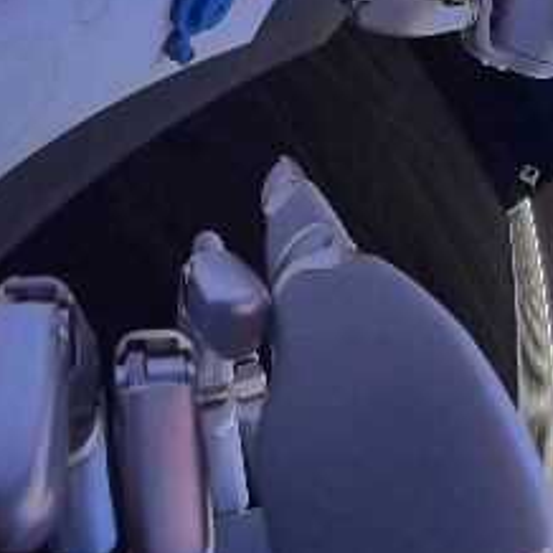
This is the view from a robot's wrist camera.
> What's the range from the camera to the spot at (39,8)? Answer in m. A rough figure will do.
0.13
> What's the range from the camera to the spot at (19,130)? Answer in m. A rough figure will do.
0.18
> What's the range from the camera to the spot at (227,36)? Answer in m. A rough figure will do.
0.34
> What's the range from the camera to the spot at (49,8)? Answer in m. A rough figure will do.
0.13
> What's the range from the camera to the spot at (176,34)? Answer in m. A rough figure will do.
0.25
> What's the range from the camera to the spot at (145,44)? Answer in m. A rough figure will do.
0.23
